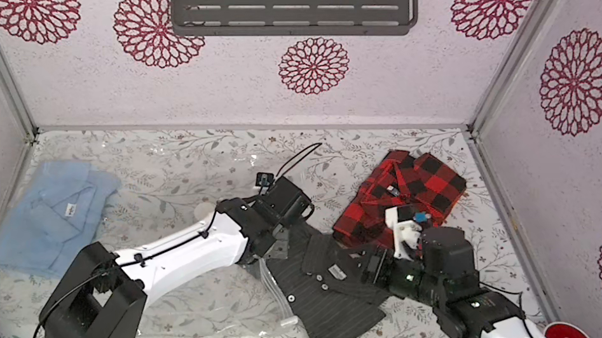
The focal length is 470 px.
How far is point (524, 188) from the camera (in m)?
1.103
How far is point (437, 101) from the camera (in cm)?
122.8
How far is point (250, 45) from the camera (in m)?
1.098
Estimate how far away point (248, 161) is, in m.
1.144
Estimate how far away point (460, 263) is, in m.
0.633
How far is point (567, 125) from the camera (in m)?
0.964
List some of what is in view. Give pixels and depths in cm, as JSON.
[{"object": "red black plaid shirt", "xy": [425, 178], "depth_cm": 108.9}]
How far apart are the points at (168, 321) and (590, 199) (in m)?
0.839
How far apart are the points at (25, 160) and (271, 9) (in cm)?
74.2
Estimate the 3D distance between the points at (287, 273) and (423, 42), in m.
0.621
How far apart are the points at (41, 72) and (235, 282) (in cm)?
67.7
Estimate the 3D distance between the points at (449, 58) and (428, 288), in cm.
66.9
